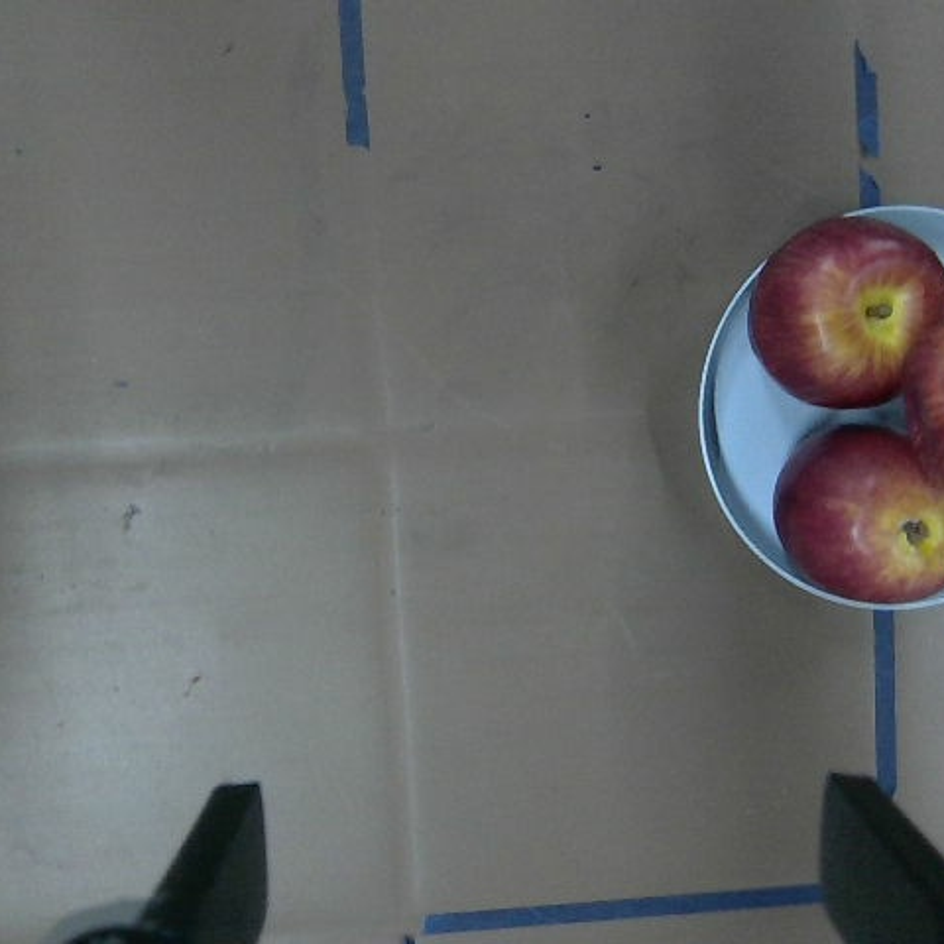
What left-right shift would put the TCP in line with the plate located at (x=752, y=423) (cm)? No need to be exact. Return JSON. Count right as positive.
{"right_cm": 12}
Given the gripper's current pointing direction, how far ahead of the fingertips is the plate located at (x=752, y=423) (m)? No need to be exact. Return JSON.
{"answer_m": 0.27}
